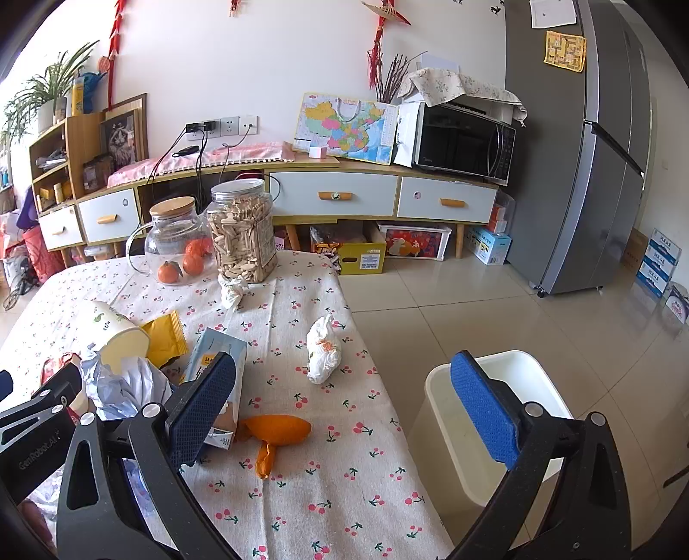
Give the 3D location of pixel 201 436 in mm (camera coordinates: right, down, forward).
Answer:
(-50, 54, 71)

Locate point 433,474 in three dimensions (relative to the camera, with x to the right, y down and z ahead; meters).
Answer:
(0.121, 0.263, 0.277)

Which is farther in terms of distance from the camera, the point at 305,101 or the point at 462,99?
the point at 305,101

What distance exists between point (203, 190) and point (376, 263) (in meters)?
0.758

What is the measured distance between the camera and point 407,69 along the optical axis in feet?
2.874

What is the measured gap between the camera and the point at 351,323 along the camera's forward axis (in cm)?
35.6

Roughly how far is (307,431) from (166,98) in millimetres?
1366

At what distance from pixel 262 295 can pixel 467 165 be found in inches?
36.26

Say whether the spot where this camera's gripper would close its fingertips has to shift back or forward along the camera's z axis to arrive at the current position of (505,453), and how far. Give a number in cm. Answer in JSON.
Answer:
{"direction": "back", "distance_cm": 7.3}

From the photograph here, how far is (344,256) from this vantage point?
0.986 meters

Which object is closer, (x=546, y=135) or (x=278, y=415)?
(x=278, y=415)

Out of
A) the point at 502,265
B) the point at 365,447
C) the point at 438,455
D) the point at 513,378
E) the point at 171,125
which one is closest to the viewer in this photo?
the point at 365,447

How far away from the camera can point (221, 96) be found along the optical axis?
2.805 feet

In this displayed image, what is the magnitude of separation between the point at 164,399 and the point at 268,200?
314 mm

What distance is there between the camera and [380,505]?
159 millimetres

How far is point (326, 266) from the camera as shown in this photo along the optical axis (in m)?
0.470

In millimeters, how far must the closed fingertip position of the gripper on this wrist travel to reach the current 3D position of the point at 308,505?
148

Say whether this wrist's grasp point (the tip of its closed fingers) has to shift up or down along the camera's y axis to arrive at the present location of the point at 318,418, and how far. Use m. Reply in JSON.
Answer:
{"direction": "down", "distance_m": 0.095}

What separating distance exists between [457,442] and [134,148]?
1604 millimetres

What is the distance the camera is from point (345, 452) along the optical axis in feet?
0.664

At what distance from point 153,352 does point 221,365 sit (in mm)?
186

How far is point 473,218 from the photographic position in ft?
3.511

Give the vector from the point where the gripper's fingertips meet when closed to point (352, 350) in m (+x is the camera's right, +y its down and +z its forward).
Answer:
(0.008, 0.048, 0.185)

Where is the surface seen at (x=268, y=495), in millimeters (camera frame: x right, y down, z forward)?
(-62, 174, 157)

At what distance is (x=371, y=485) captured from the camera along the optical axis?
0.577ft

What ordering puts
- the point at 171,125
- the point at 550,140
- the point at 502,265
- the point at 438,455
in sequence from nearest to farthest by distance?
the point at 438,455
the point at 550,140
the point at 171,125
the point at 502,265
